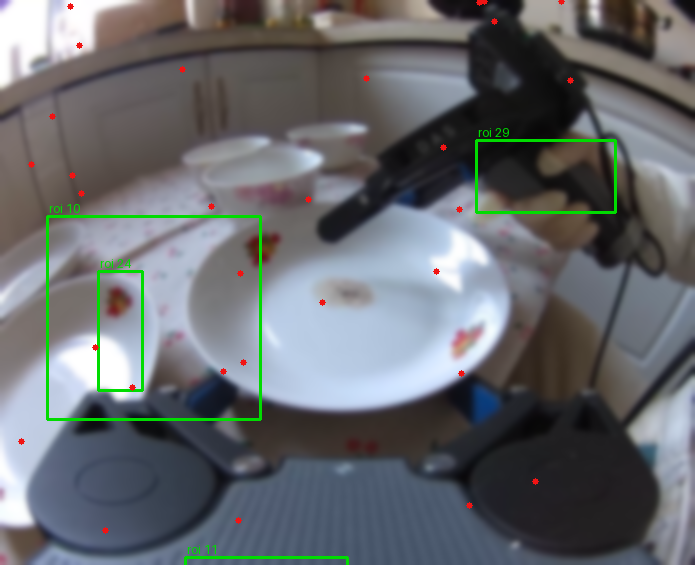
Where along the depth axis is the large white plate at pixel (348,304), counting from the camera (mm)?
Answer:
197 mm
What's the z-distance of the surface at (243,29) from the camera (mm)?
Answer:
572 mm
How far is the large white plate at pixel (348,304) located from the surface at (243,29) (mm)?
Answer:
794 mm
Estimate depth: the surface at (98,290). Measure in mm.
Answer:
179 mm
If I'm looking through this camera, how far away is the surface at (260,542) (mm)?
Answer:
39 mm
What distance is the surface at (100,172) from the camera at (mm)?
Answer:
543 mm
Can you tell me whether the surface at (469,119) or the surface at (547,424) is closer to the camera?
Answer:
The surface at (547,424)
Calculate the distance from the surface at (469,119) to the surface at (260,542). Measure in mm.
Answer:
175 mm
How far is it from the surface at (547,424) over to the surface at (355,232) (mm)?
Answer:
192 mm
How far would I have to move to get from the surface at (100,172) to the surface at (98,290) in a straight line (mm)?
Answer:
592 mm
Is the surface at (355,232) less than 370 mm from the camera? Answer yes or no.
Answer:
Yes
